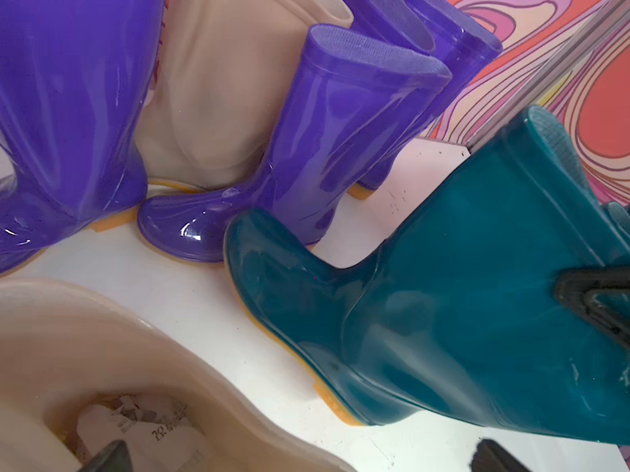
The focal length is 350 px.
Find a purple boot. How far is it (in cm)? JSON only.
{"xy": [366, 84], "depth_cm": 29.0}
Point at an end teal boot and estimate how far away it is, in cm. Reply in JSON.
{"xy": [439, 328], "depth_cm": 23.0}
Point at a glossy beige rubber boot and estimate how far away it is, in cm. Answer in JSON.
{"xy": [248, 4], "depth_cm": 30.3}
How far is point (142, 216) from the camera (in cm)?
39.3
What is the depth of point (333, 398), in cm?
34.6
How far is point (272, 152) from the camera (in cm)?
34.2
